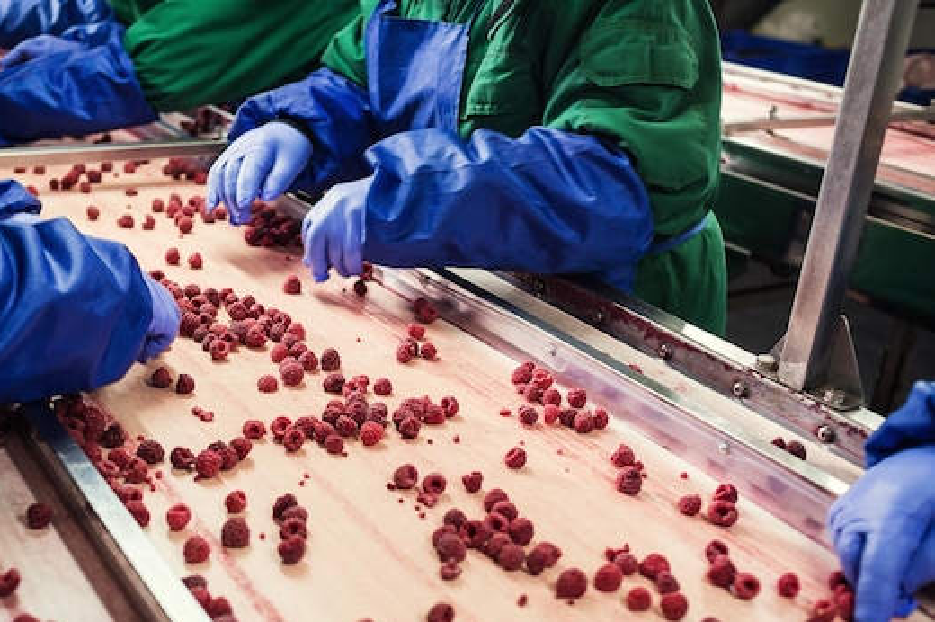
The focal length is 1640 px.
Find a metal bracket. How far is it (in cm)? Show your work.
Position in the image: (835, 373)
Opposite edges: (761, 356), (863, 385)
Size in pixels = √((863 - 761)² + (385 - 356)²) = 106 px
Real size ≈ 10.0 cm
Distance = focal length · real size / size in pixels = 1640 · 10.0 / 106 = 154.7 cm
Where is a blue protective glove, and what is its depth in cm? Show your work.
Position in the image: (258, 168)
Opposite edges: (209, 207), (301, 132)
Size in pixels = √((301 - 209)² + (207 - 132)²) = 119 px
Real size ≈ 14.7 cm
Distance = focal length · real size / size in pixels = 1640 · 14.7 / 119 = 202.6 cm
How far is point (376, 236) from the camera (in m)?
1.758
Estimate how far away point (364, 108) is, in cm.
216.4
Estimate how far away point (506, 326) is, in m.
1.729
